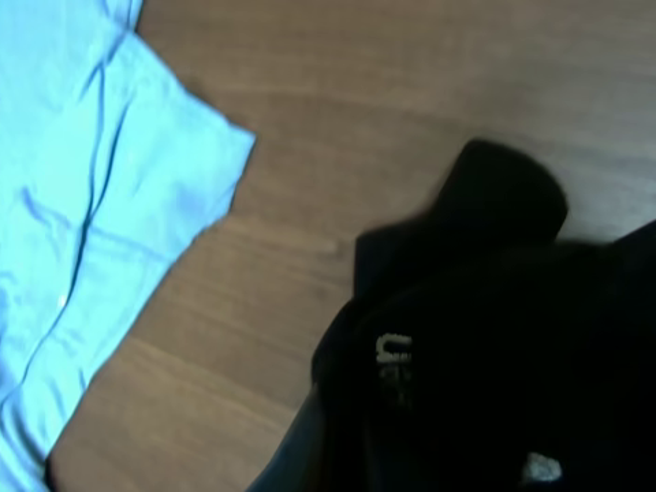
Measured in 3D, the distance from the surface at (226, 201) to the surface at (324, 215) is 3.0 in.
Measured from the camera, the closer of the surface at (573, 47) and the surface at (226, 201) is the surface at (573, 47).
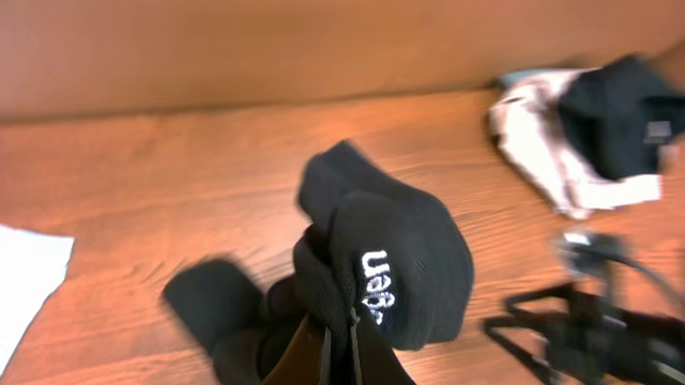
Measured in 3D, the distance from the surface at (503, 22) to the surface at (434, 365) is 21.2 in.
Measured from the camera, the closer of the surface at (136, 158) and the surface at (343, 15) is the surface at (343, 15).
